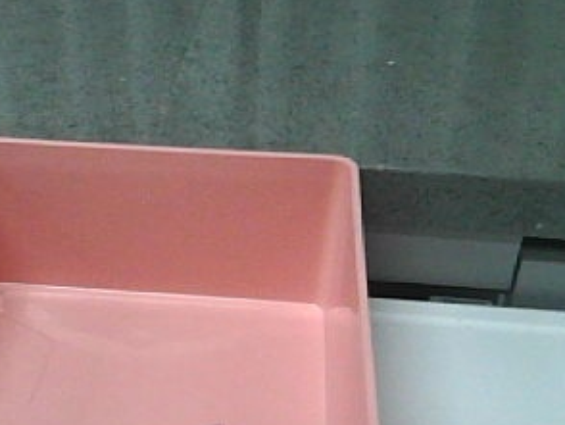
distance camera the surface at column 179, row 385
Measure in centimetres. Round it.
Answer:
52 cm.
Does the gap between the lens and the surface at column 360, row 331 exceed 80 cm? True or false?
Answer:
False.
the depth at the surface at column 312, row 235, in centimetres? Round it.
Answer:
56 cm.
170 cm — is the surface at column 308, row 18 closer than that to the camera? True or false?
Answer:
True.
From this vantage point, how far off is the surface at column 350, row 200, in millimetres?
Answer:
517 mm.
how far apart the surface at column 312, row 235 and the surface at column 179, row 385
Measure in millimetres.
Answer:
120 mm.
